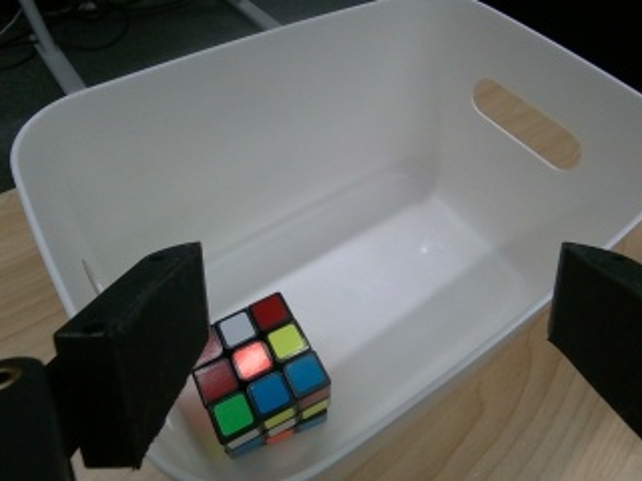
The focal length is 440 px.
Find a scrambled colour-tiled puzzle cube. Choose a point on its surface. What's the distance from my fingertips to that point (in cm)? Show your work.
Where the fingertips would meet: at (372, 269), depth ≈ 11.4 cm
Scrambled colour-tiled puzzle cube: at (259, 371), depth ≈ 20.6 cm
Ahead = object depth - fingertip depth = 20.6 - 11.4 = 9.2 cm
Right of the fingertips ≈ -4.5 cm
Down from the fingertips ≈ 5.4 cm
Straight-line distance = sqrt(ahead^2 + right^2 + down^2) = sqrt(9.2^2 + (-4.5)^2 + 5.4^2) = 11.6 cm
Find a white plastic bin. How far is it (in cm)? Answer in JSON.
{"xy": [301, 147], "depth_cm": 29.2}
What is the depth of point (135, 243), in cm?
24.4
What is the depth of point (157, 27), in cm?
170.5
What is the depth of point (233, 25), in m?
1.759
